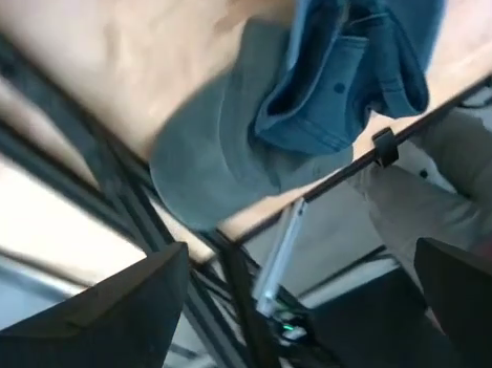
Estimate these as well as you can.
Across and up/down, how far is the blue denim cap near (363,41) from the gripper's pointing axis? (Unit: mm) It's 72mm to the right and 78mm up.
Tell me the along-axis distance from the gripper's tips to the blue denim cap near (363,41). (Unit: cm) About 21.9cm.
